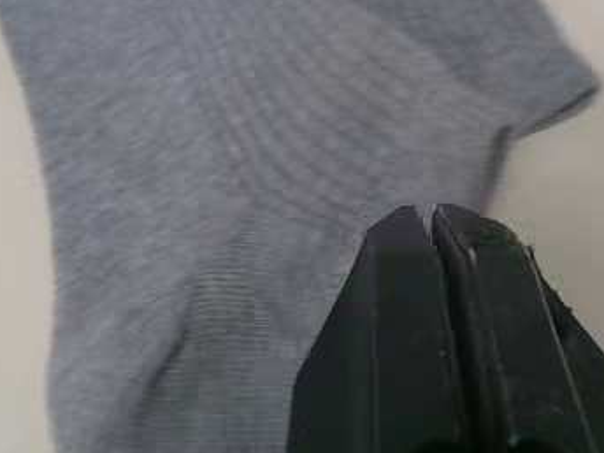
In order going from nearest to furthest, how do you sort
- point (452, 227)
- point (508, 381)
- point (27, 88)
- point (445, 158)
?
point (508, 381)
point (452, 227)
point (445, 158)
point (27, 88)

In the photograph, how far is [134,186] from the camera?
139 millimetres

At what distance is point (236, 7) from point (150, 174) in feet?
0.13

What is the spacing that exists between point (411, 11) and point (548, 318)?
0.09 meters

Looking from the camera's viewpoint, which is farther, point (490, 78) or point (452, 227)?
point (490, 78)

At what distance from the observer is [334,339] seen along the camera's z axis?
0.231ft

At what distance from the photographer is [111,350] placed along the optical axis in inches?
4.97

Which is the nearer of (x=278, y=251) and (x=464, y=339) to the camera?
(x=464, y=339)

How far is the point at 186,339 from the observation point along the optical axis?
122mm

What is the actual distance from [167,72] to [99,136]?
19mm

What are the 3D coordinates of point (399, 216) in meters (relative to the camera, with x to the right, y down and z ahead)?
(0.012, -0.001, 0.085)

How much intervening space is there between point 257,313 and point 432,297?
0.06 m

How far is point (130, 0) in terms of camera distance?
0.16 m

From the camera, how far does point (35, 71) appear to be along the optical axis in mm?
160

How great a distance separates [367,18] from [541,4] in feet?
0.13

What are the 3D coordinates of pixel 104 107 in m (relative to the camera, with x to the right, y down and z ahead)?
(-0.042, -0.025, 0.149)

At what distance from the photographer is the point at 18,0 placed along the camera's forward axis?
0.17 m

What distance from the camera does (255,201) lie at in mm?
128

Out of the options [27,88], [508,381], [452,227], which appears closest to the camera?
[508,381]

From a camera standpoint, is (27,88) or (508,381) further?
(27,88)

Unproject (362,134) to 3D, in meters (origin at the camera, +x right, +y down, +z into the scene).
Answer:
(0.011, -0.017, 0.126)

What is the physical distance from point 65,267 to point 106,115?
33mm

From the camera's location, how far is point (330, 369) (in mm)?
67
